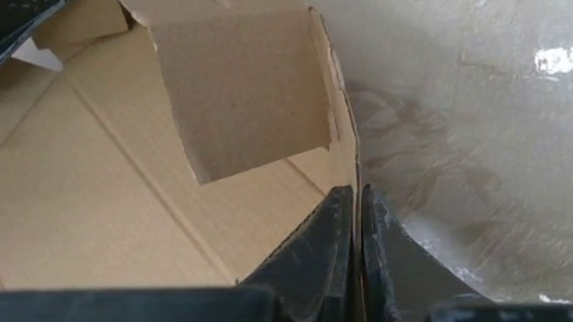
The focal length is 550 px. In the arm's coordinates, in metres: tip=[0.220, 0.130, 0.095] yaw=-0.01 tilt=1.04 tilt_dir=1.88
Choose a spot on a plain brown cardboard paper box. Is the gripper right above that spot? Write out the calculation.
Plain brown cardboard paper box: at (67, 166)
Where the gripper would land: (456, 192)
Gap right in the picture ≈ -0.179 m
Gap up in the picture ≈ 0.010 m
Picture right, in the arm's axes = (cos(yaw), sin(yaw)) = (cos(-0.01), sin(-0.01)) = (1.000, -0.010)
Picture up, in the arm's axes = (-sin(yaw), cos(yaw)) = (0.010, 1.000)
Move = gap right · picture right + gap up · picture up = -0.179 · (1.000, -0.010) + 0.010 · (0.010, 1.000) = (-0.179, 0.012) m
Goal = tip + move = (0.220, 0.130) + (-0.179, 0.012) = (0.041, 0.142) m
Length of the move = √((-0.179)² + 0.012²) = 0.179 m
Lined up (within 0.02 m)? 0.179 ≥ 0.02, so no
